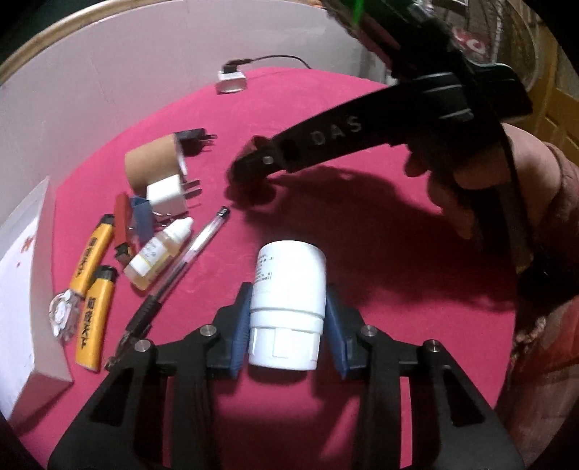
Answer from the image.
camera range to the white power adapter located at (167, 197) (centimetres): 14.8
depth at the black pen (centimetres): 10.6
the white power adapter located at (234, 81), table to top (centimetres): 2.9
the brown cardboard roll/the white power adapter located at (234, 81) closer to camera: brown cardboard roll
